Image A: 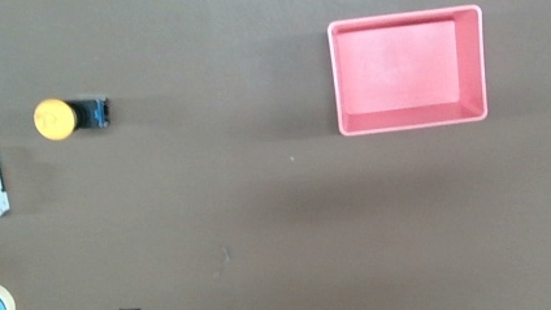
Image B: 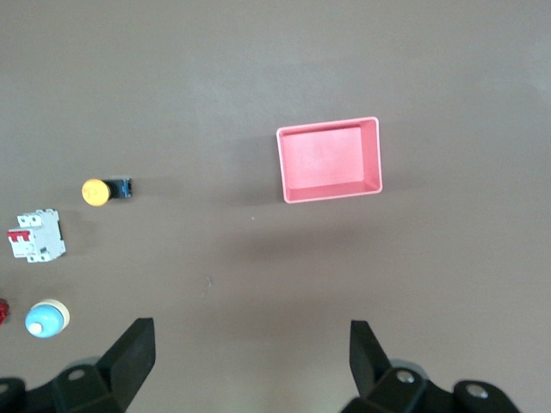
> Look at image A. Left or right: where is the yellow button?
Left
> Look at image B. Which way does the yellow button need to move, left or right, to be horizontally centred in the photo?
Right
